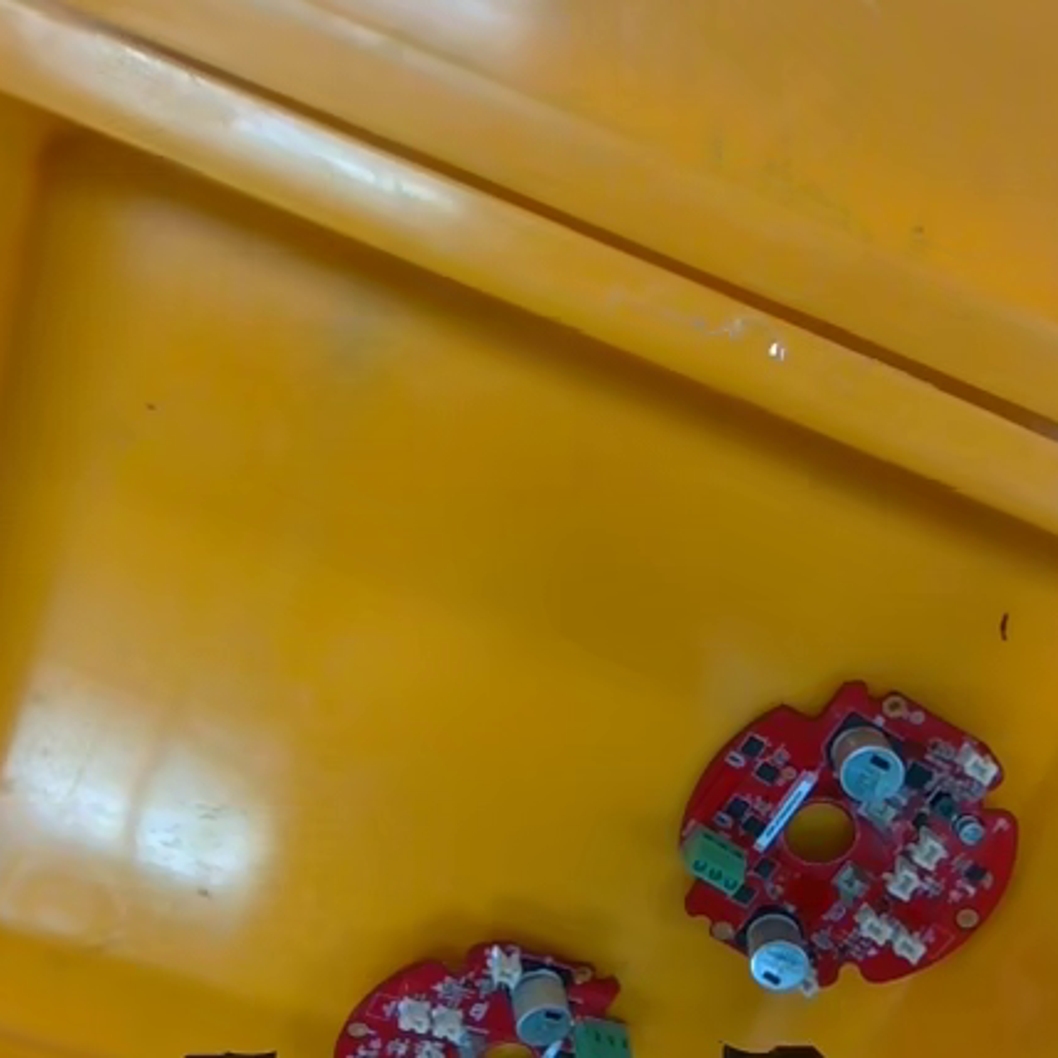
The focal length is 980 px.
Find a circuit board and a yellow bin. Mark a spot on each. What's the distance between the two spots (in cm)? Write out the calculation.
Circuit board: at (920, 859), depth ≈ 26.7 cm
Yellow bin: at (364, 426), depth ≈ 24.3 cm
Offset across the image ≈ 18.9 cm
Depth offset = 26.7 - 24.3 = 2.4 cm
Straight-line distance = sqrt(offset across the image^2 + depth offset^2) = sqrt(18.9^2 + 2.4^2) = 19.1 cm
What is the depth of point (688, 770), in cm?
27.8
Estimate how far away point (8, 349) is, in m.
0.24
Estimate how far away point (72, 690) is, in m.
0.27
